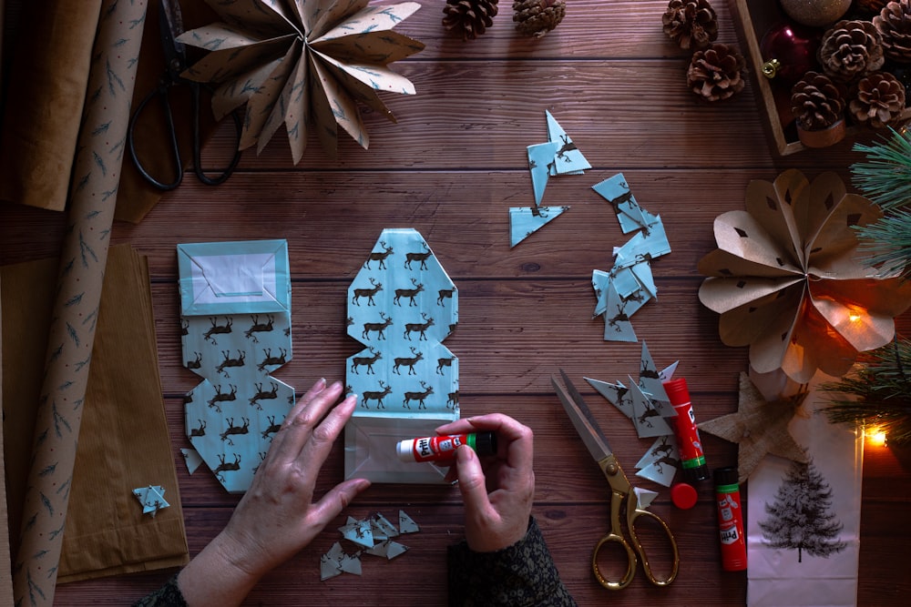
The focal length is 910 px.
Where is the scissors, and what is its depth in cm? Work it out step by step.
Position in the image: (616, 493)
Edges: (561, 369), (656, 584)
Apparent span = sqrt((656 - 561)^2 + (584 - 369)^2) = 235 px
Real span ≈ 20.1 cm
Depth = focal length * real span / apparent span = 910 * 20.1 / 235 = 77.8 cm
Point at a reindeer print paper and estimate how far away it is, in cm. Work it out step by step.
Position in the image: (400, 358)
Edges: (391, 481), (407, 228)
Apparent span = sqrt((407 - 391)^2 + (481 - 228)^2) = 254 px
Real span ≈ 22.1 cm
Depth = focal length * real span / apparent span = 910 * 22.1 / 254 = 79.2 cm
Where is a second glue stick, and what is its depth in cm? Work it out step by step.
Position in the image: (686, 431)
Edges: (674, 379), (698, 480)
Apparent span = sqrt((698 - 674)^2 + (480 - 379)^2) = 104 px
Real span ≈ 8.9 cm
Depth = focal length * real span / apparent span = 910 * 8.9 / 104 = 77.9 cm
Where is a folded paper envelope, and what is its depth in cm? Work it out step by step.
Position in the image: (236, 351)
Edges: (234, 491), (236, 242)
Apparent span = sqrt((236 - 234)^2 + (491 - 242)^2) = 249 px
Real span ≈ 21.7 cm
Depth = focal length * real span / apparent span = 910 * 21.7 / 249 = 79.3 cm
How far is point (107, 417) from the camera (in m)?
0.783
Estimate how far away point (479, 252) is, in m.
0.792
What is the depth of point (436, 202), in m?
0.792
